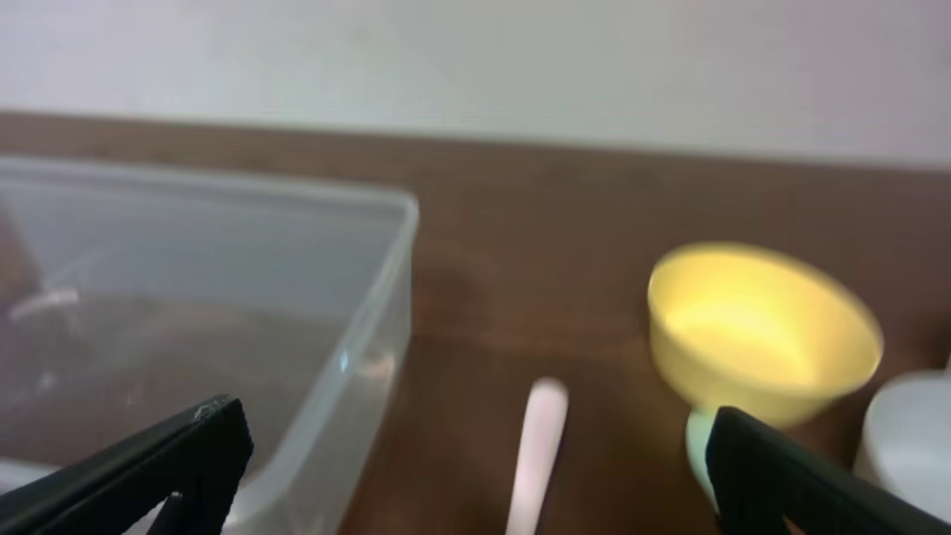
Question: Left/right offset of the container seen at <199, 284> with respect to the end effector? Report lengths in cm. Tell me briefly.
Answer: Roughly 18.7 cm left.

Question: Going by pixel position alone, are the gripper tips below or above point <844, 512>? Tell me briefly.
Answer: In the photo, the gripper tips are above point <844, 512>.

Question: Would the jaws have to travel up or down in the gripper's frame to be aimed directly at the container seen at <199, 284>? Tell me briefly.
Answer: The gripper should go down.

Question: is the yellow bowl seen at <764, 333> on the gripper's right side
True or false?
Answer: True

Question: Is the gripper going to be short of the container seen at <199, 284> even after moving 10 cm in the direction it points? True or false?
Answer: True

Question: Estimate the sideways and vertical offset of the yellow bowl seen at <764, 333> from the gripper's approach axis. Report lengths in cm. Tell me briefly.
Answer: The gripper should go 19.7 cm right and 10.5 cm down.

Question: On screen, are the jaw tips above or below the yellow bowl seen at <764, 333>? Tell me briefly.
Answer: The jaw tips appear below the yellow bowl seen at <764, 333> in the photo.

